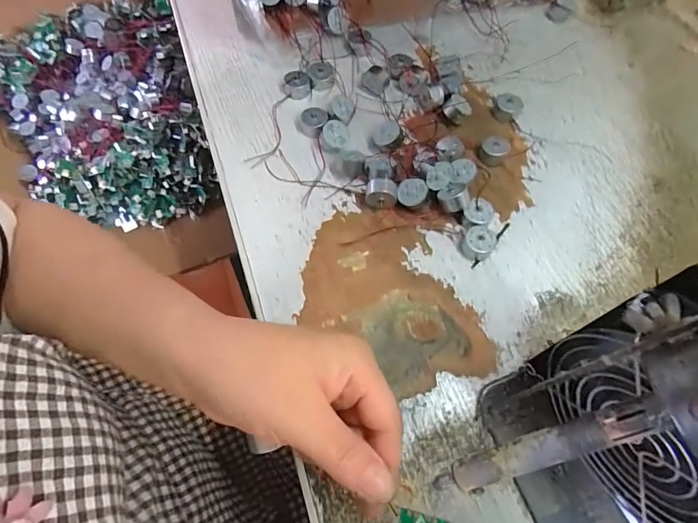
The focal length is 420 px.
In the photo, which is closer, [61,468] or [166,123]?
[61,468]

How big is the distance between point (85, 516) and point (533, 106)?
44.1 cm

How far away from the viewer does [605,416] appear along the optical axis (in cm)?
14.2

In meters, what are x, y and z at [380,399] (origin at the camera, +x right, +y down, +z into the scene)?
(0.015, 0.067, 0.202)

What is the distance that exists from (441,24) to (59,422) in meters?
0.48

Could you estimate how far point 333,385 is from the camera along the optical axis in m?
0.20

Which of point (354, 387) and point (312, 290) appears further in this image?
point (312, 290)

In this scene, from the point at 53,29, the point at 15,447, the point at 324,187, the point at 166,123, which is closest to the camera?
the point at 15,447

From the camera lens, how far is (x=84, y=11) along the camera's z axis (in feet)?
2.05

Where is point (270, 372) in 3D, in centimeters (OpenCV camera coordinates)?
(-3.5, 5.0, 18.7)

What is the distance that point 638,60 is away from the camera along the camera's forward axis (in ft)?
1.43

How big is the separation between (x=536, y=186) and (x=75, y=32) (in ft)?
2.27

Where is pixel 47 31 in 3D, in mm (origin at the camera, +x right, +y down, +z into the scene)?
(-437, -334, 603)

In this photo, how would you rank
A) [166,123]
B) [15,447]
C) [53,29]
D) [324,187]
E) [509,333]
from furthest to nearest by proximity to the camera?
1. [53,29]
2. [166,123]
3. [324,187]
4. [509,333]
5. [15,447]

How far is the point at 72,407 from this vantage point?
213 mm

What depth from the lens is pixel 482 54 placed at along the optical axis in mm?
423

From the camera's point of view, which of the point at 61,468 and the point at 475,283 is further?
the point at 475,283

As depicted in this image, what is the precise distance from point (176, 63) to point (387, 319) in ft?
1.82

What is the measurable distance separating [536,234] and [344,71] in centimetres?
23.6

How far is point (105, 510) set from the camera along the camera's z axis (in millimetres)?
204

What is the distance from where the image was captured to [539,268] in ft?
1.03

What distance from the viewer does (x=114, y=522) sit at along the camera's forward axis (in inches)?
8.11

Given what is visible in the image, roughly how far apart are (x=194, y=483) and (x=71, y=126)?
1.584ft
